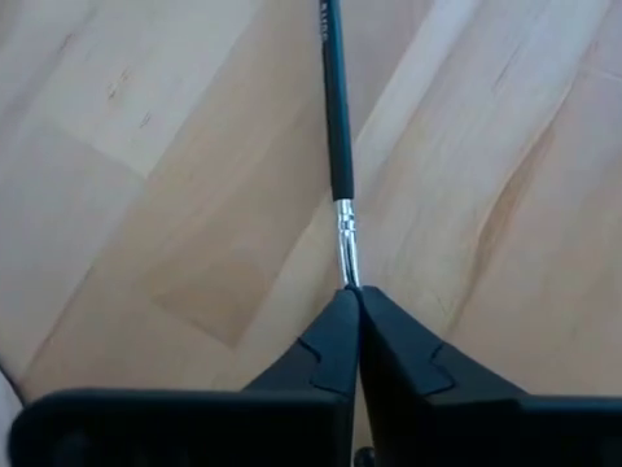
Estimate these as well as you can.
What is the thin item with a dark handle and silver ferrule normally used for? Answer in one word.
Painting

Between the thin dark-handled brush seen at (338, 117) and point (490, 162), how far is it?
40 mm

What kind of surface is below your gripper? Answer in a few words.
A light wooden surface

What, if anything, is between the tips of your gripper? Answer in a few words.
The metal end of a thin, dark-handled tool

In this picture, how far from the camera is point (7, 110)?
117 mm

